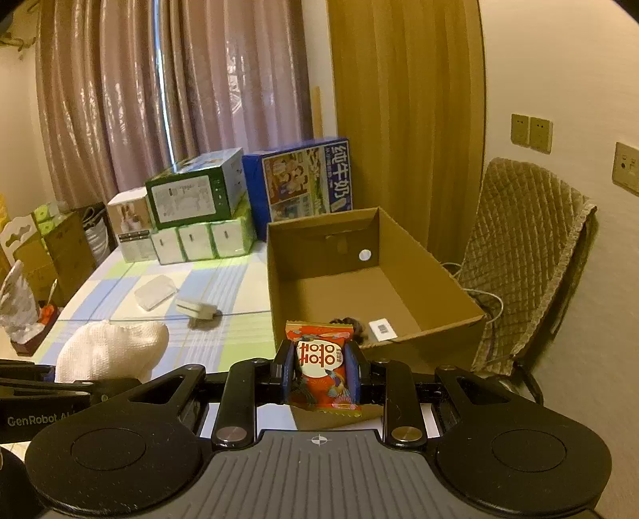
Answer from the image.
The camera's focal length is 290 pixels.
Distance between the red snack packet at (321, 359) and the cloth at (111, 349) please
0.131 m
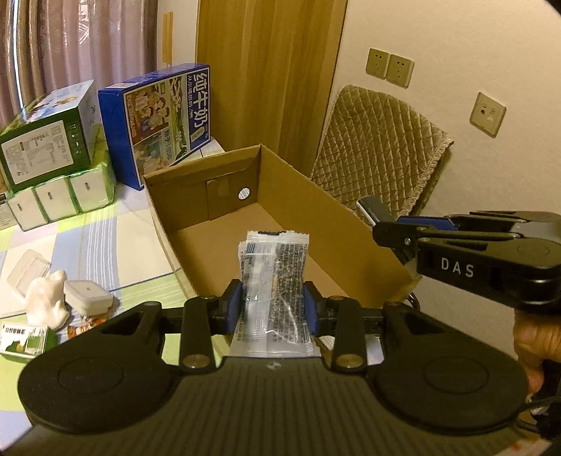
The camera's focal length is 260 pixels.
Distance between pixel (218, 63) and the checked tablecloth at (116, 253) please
0.551 m
